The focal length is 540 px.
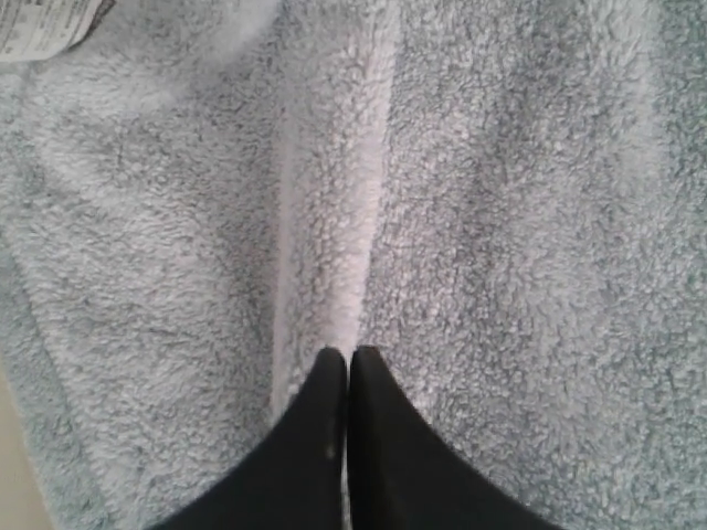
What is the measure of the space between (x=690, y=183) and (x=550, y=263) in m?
0.045

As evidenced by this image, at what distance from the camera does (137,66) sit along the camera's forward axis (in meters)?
0.181

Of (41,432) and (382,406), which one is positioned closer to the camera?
(382,406)

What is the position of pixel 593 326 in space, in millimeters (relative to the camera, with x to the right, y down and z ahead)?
(69, 24, 156)

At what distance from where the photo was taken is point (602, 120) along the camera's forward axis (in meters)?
0.162

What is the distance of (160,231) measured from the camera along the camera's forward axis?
17.4 centimetres

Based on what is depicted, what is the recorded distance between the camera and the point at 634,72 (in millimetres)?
162

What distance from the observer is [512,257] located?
0.160 meters

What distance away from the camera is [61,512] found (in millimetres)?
167

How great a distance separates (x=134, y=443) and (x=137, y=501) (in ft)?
0.055

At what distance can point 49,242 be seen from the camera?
17.8 cm

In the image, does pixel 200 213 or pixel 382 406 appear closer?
pixel 382 406

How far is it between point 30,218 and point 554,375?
17.0 cm

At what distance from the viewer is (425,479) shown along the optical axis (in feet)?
0.229

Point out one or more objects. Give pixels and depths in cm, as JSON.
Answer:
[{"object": "towel", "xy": [519, 199], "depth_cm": 16.1}, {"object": "white printed label", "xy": [39, 24], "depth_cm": 18.5}]

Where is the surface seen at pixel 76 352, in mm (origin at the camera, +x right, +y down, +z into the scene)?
(-86, 34, 172)

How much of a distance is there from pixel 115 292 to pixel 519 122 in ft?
0.446

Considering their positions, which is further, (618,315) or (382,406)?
(618,315)
